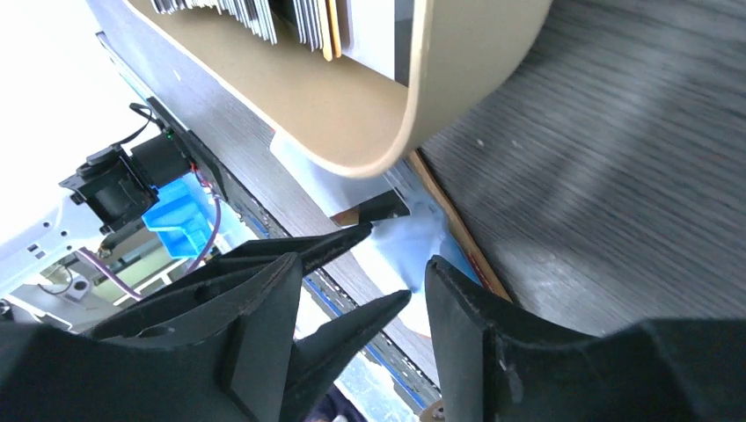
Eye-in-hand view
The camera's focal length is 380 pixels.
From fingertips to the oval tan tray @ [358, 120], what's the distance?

0.066 m

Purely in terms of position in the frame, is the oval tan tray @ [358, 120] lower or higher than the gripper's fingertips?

higher

